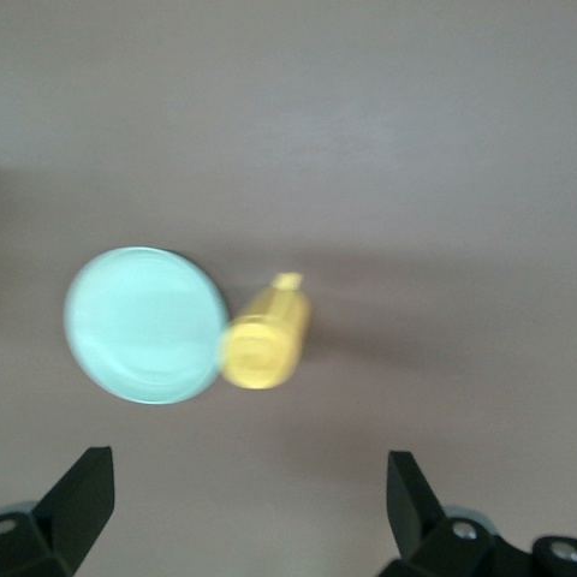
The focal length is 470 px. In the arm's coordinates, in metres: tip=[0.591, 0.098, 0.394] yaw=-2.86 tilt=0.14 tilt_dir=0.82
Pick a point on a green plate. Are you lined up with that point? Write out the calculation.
Green plate: at (146, 326)
Spot straight below the gripper: (314, 277)
Error right in the image ≈ -0.210 m
Error up in the image ≈ -0.062 m
Image right, in the arm's axes = (cos(yaw), sin(yaw)) = (cos(-2.86), sin(-2.86)) = (-0.961, -0.278)
Image up, in the arm's axes = (-sin(yaw), cos(yaw)) = (0.278, -0.961)
Move = error right × image right + error up × image up = -0.210 × (-0.961, -0.278) + (-0.062) × (0.278, -0.961) = (0.185, 0.118) m
Goal = tip + move = (0.591, 0.098) + (0.185, 0.118) = (0.776, 0.216) m
Distance to move = √(0.185² + 0.118²) = 0.219 m
Lined up (within 0.02 m)? 0.219 ≥ 0.02, so no
